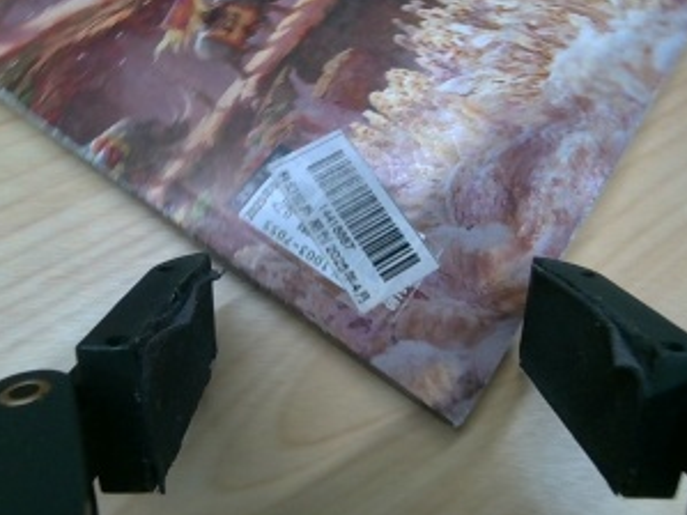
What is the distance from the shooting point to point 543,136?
0.121 metres

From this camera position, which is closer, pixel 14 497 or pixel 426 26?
pixel 14 497

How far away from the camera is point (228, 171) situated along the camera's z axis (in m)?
0.114

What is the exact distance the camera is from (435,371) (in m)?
0.105

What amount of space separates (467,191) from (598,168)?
34 millimetres

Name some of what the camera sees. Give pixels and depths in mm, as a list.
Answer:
- magazine (318,132): 117 mm
- barcode label (341,219): 109 mm

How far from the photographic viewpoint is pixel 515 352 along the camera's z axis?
0.108 metres

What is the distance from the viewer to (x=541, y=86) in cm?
12.6

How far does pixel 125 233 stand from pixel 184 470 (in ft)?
0.174

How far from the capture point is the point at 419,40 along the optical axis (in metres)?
0.129

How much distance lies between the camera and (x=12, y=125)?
119 mm

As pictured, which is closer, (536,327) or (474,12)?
(536,327)

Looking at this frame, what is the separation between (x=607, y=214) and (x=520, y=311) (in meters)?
0.042

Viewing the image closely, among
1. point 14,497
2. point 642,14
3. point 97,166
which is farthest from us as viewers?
point 642,14

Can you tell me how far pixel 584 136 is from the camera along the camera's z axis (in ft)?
0.404

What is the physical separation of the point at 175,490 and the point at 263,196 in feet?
0.205

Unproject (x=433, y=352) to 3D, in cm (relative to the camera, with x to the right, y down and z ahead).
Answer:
(1.9, 2.0, 10.6)

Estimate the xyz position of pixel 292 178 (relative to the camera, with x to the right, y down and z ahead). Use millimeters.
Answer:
(-12, -18, 112)
